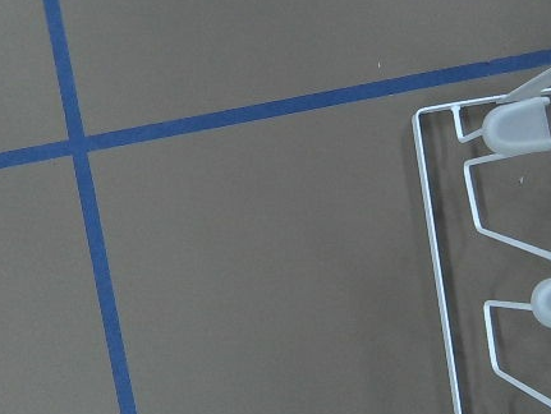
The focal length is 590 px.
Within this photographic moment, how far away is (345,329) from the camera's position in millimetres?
380

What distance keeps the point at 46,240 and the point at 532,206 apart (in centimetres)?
31.5

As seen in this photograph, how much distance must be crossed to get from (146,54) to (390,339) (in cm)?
24.3

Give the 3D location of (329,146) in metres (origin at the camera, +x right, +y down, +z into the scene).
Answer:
(0.035, -0.039, 0.383)

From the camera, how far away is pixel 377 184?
1.248 ft

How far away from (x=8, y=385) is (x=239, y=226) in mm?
181

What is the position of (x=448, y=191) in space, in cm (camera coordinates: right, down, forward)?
(11.1, -1.0, 37.7)

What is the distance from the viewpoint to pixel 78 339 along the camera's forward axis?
391mm

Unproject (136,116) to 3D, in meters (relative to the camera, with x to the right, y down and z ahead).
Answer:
(-0.090, -0.058, 0.391)

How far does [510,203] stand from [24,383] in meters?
0.334

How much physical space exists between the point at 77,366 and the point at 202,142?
16.5 cm

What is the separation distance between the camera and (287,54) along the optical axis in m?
0.386

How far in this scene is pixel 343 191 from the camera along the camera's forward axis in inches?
15.03

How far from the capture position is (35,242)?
0.394 m

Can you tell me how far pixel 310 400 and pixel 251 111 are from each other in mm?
190

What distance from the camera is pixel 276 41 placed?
0.386 meters

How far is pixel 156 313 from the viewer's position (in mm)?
388

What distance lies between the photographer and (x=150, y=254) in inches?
15.32
